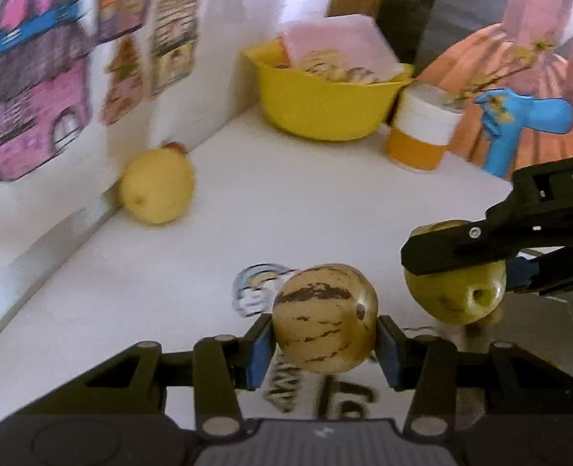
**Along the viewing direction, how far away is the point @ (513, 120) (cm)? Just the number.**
65.2

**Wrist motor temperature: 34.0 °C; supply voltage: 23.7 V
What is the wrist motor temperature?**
34.0 °C

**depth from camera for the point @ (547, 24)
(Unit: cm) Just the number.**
50.3

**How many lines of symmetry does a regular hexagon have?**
A regular hexagon has six lines of symmetry.

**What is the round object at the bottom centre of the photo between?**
Two black gripper fingers

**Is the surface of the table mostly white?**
Yes, the table surface is mostly white.

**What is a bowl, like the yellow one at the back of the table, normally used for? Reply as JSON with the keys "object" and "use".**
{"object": "bowl", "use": "holding food or small items"}

